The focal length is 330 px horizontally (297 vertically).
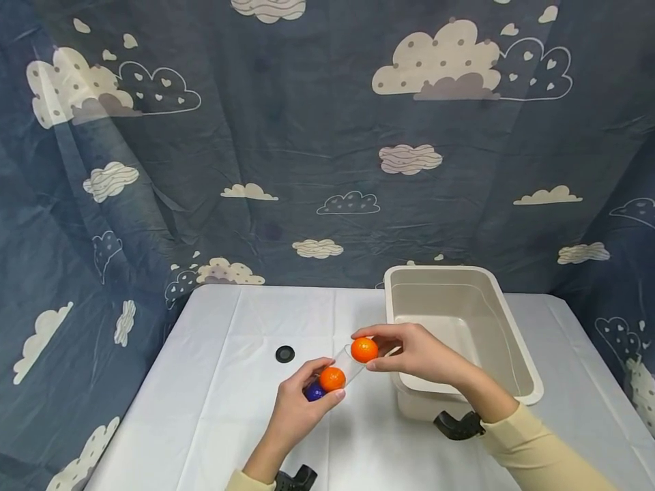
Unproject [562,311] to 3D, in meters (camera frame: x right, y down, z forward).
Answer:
(0.564, 0.175, 0.814)

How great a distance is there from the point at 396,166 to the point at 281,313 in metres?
0.49

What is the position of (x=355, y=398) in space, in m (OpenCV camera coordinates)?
(0.056, 0.346, 0.673)

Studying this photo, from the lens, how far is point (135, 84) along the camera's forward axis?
54.7 cm

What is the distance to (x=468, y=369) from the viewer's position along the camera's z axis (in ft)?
1.41

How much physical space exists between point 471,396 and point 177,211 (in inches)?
26.48

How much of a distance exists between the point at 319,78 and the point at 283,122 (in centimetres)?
10.8

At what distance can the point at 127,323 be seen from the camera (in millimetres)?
660

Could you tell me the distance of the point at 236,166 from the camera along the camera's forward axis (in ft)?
2.26

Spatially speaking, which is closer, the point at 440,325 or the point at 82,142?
the point at 82,142

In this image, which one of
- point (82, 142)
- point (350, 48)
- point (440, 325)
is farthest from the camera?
point (440, 325)

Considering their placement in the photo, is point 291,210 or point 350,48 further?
point 291,210

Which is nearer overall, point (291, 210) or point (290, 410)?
point (290, 410)

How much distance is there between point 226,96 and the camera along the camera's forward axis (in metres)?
0.59

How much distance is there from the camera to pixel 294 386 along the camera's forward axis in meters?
0.49

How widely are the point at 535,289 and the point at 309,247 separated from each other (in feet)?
1.92

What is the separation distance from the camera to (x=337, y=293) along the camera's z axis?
3.010 ft

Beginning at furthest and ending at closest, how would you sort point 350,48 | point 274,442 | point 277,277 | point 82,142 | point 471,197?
point 277,277 → point 471,197 → point 82,142 → point 350,48 → point 274,442

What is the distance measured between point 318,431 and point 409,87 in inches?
27.77

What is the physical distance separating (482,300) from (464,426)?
1.110 ft

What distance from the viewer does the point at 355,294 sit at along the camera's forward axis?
3.006ft

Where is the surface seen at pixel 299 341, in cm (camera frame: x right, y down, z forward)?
(-6.7, 25.4, 78.8)

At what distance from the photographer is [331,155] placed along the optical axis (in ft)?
2.11
